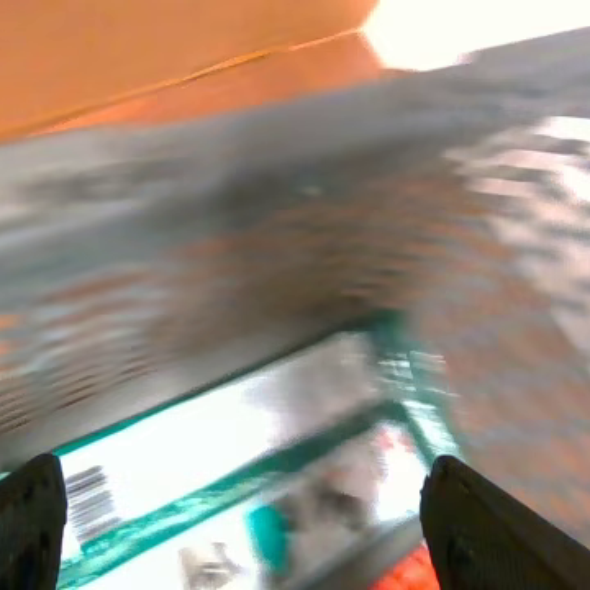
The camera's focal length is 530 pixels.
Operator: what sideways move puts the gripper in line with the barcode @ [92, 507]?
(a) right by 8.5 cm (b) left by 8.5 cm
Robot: b
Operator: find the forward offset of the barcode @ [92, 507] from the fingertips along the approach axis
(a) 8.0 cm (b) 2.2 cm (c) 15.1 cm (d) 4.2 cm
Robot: c
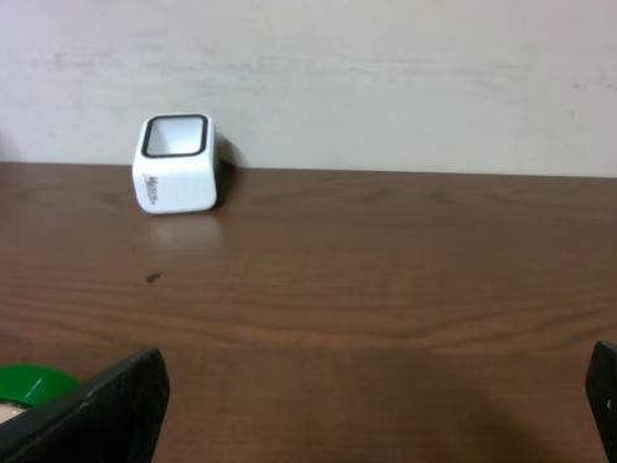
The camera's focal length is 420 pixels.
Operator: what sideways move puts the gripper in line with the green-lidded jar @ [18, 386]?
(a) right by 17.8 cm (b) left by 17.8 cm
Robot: b
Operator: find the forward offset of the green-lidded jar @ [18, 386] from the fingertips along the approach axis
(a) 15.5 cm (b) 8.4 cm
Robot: b
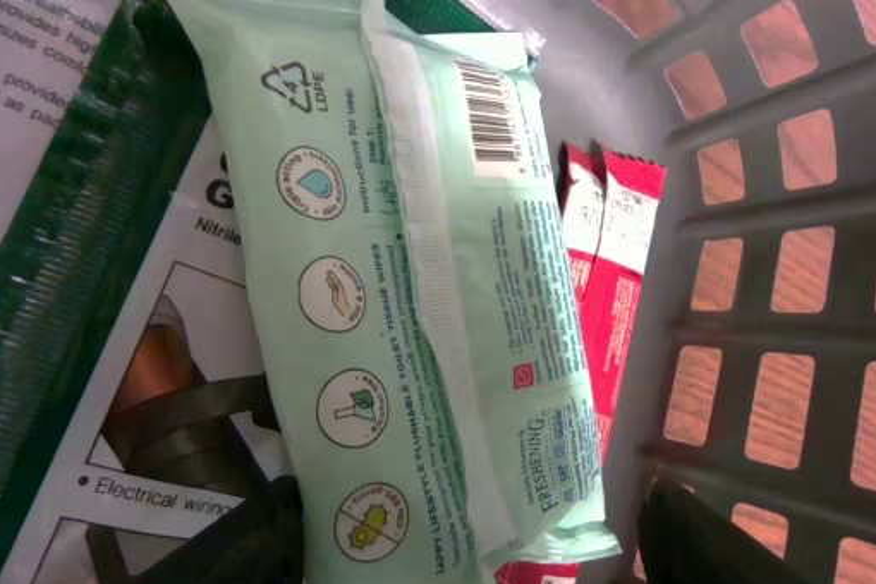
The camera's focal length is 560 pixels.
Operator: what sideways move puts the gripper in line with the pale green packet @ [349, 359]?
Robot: Left by 2.0 cm.
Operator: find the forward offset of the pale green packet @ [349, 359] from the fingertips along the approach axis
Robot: 1.3 cm.
